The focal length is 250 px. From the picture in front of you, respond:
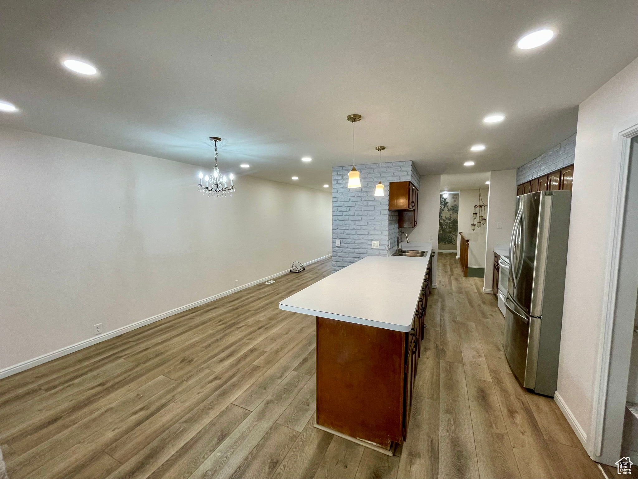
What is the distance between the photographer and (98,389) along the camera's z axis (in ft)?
7.32

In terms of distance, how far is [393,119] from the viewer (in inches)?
84.4

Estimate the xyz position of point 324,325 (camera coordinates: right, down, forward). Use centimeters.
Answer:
(4, 58, 172)

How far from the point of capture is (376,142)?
2.79 meters

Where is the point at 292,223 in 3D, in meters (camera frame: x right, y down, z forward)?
(-0.75, -0.45, 6.98)

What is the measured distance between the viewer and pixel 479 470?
1.49m

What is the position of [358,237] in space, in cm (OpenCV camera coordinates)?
(63, -3, 400)

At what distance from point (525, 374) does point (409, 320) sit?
165 centimetres

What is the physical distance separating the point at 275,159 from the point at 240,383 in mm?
2823

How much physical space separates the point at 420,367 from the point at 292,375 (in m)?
1.28

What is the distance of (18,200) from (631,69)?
4792 mm

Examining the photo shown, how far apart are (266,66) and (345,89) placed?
53cm

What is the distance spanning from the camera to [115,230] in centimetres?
320

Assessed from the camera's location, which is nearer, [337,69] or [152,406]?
[337,69]

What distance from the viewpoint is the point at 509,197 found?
15.4ft

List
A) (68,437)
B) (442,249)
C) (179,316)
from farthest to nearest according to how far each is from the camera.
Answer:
(442,249) > (179,316) > (68,437)

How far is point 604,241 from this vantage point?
152cm

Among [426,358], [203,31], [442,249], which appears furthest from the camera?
[442,249]

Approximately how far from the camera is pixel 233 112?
2.02 metres

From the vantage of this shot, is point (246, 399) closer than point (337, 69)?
No

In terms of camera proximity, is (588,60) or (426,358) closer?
(588,60)

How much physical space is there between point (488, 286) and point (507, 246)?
0.83 meters

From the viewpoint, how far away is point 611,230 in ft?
4.79
